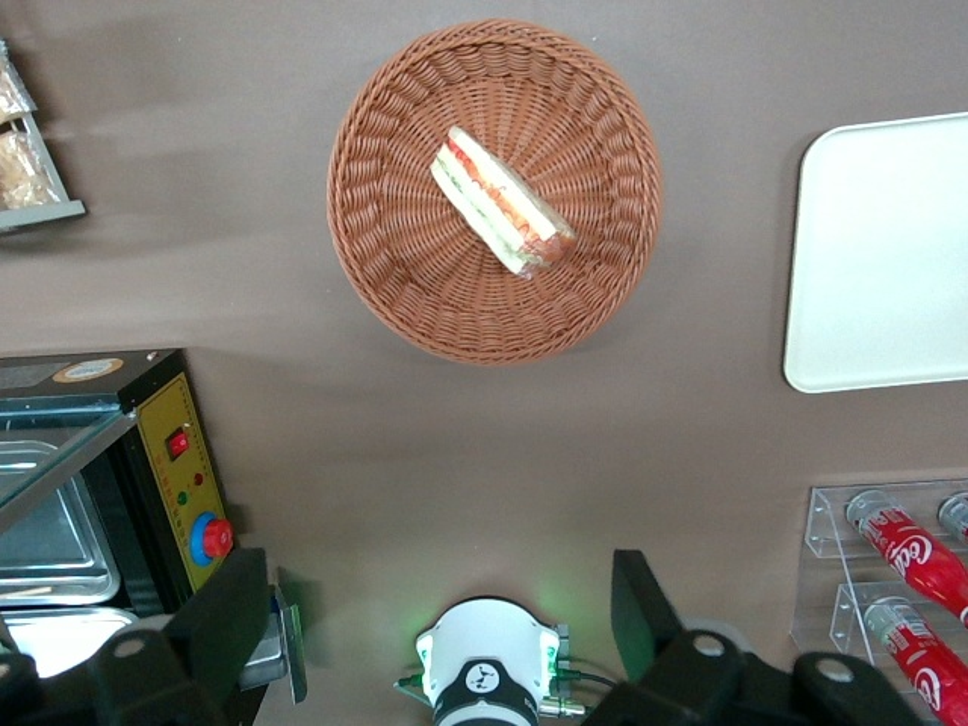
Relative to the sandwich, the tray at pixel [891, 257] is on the right in the image.
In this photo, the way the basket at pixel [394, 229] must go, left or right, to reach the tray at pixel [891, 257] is right.
